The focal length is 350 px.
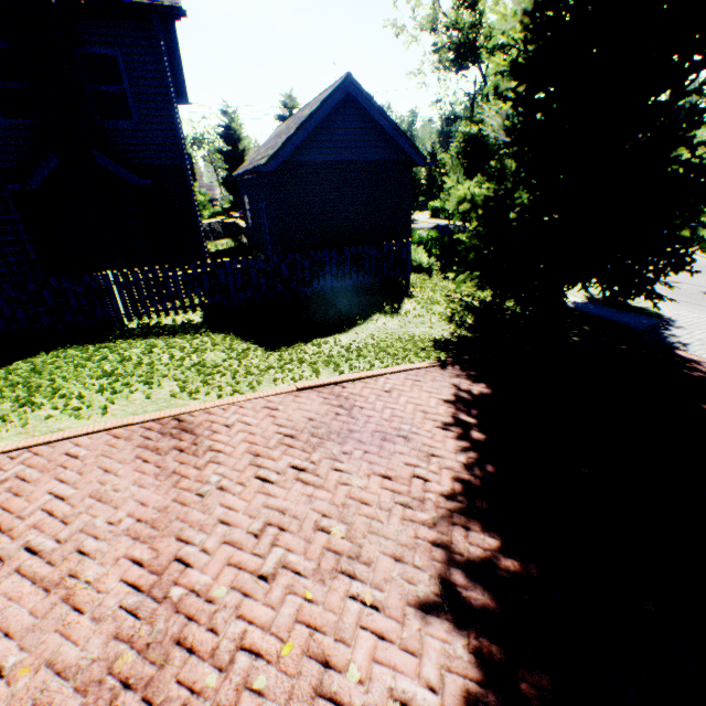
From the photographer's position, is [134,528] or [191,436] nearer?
[134,528]

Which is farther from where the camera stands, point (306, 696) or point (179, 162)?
point (179, 162)

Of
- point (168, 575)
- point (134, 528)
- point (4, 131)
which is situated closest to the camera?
point (168, 575)

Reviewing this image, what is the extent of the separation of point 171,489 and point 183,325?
5590 millimetres

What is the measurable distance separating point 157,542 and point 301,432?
7.00 feet

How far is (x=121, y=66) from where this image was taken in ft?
29.6

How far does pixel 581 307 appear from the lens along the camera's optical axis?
40.2ft

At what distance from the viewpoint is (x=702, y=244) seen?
294 inches

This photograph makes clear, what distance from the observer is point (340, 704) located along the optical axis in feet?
7.80

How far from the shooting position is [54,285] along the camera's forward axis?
7.82m

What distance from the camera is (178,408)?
557 centimetres

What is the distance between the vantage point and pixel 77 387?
6074mm

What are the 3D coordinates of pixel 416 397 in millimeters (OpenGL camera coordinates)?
(1105, -778, -6148)

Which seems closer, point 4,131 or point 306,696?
point 306,696

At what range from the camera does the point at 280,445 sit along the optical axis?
484 cm

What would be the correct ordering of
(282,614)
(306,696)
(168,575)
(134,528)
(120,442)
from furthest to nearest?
(120,442) → (134,528) → (168,575) → (282,614) → (306,696)

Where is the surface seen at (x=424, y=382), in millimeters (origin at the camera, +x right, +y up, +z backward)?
(1348, -554, -6688)

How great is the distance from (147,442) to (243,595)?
277 centimetres

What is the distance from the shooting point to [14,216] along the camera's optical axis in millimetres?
9359

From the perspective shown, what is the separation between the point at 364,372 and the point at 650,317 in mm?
10249

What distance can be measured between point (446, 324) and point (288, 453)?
6.60 m

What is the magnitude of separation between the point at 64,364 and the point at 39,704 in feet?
19.3

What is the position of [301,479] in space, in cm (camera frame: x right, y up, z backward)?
(-62, -153, -427)
